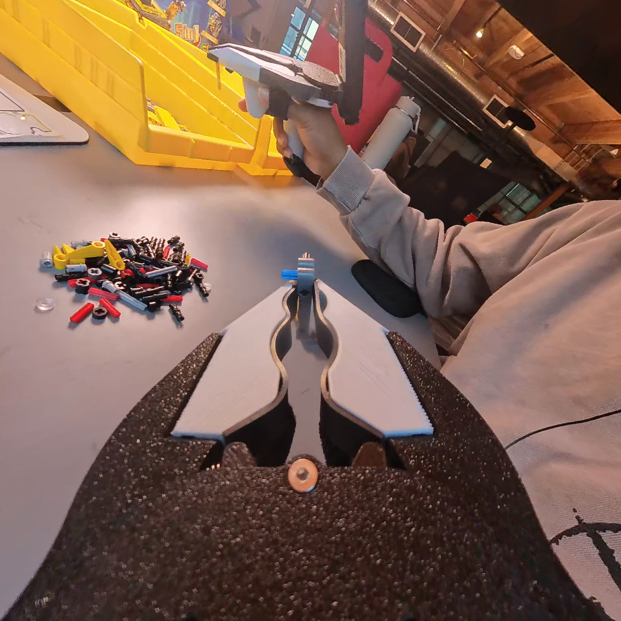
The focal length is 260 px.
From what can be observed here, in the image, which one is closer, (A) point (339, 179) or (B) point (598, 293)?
(B) point (598, 293)

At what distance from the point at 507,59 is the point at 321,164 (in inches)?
264.92

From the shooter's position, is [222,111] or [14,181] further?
[222,111]

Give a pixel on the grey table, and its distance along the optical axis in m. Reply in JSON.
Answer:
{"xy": [235, 218], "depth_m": 0.353}

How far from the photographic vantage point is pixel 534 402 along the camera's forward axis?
0.21m

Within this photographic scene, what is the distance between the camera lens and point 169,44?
426 mm

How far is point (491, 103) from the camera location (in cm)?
493.5

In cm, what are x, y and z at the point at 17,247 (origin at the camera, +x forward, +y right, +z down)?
(17.2, -19.3, -4.1)

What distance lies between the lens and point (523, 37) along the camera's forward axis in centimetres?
378.6

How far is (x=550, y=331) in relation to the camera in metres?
0.23

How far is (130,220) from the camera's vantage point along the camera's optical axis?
0.805ft

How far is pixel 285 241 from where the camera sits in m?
0.39

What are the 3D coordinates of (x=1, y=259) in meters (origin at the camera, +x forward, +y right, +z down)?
(0.162, -0.192, -0.031)

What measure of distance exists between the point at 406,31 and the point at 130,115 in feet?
23.04

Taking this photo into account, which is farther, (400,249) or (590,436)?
(400,249)

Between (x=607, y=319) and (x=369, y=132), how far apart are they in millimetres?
986

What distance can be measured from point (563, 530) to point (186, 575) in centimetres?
24.6

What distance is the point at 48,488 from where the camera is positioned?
0.361 feet

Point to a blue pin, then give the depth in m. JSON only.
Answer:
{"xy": [288, 274], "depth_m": 0.135}
